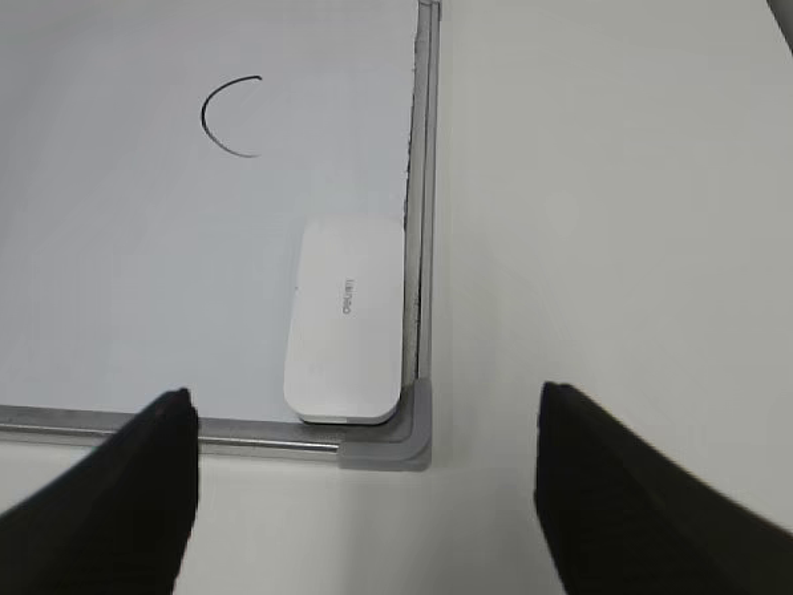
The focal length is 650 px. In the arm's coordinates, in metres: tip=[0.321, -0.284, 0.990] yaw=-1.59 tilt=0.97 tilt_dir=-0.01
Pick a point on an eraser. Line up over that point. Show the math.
Eraser: at (344, 320)
Going straight down, the gripper lands at: (364, 588)
Error right in the image ~ -0.010 m
Error up in the image ~ 0.131 m
Image right, in the arm's axes = (cos(yaw), sin(yaw)) = (cos(-1.59), sin(-1.59)) = (-0.019, -1.000)
Image up, in the arm's axes = (-sin(yaw), cos(yaw)) = (1.000, -0.019)
Move = error right * image right + error up * image up = -0.010 * (-0.019, -1.000) + 0.131 * (1.000, -0.019) = (0.131, 0.008) m
New position = tip + move = (0.321, -0.284) + (0.131, 0.008) = (0.452, -0.276) m
Distance to move = sqrt(0.131**2 + 0.008**2) = 0.131 m
Lined up already (within 0.02 m)? 0.131 >= 0.02, so no
